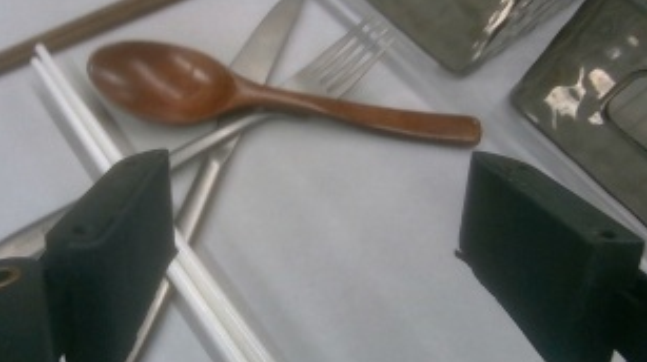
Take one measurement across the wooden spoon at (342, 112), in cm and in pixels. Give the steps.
Actual size ≈ 18.2 cm
Edge pixels: (90, 70), (479, 135)
Apparent size = sqrt((479 - 90)^2 + (135 - 70)^2) = 394 px
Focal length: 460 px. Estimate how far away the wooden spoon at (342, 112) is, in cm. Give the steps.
Distance from the camera = focal length * actual size / apparent size = 460 * 18.2 / 394 = 21.2 cm
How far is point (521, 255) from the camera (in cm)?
8.1
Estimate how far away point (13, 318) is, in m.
0.056
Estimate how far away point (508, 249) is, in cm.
8.4
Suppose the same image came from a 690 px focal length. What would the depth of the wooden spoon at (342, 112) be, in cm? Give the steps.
Distance from the camera = focal length * actual size / apparent size = 690 * 18.2 / 394 = 31.9 cm
